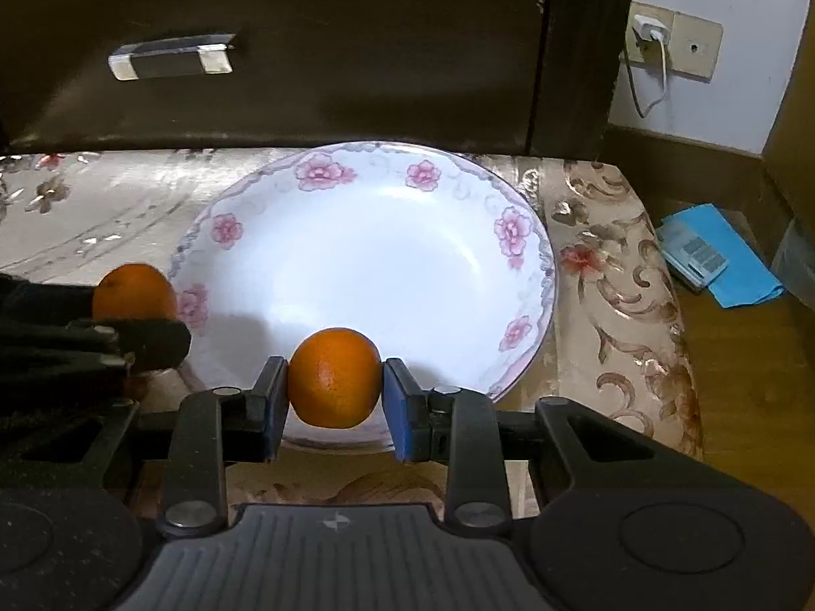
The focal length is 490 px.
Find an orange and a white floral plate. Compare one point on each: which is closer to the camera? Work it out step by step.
Orange: pixel (335, 370), depth ≈ 13.2 cm
White floral plate: pixel (405, 244), depth ≈ 25.9 cm
Comparison: 13.2 < 25.9
Answer: orange
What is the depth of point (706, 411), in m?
0.437
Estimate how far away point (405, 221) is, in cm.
26.8
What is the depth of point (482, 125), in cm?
28.8
